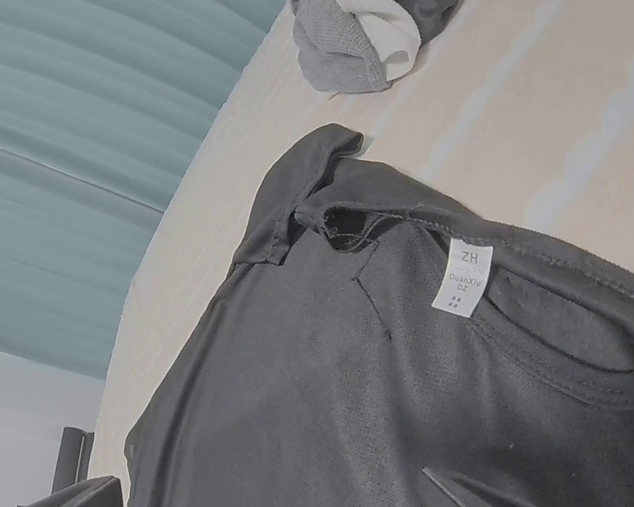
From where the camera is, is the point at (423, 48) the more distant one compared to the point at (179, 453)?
No.
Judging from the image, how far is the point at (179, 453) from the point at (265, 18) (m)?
Around 1.564 meters.
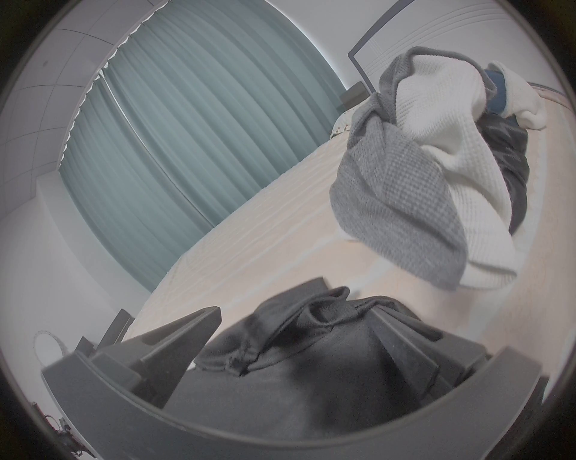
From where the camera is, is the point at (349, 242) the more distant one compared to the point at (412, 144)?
Yes.
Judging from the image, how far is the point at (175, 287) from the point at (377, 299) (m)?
Around 0.661 meters.
